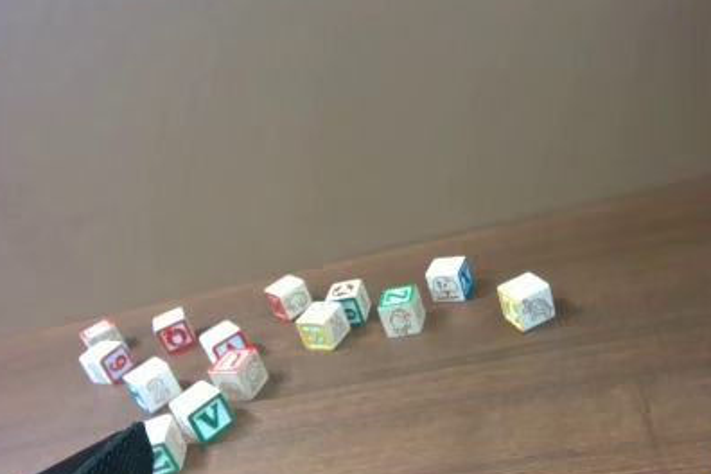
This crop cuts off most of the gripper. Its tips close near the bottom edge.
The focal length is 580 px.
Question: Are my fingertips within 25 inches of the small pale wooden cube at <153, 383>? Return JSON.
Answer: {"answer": true}

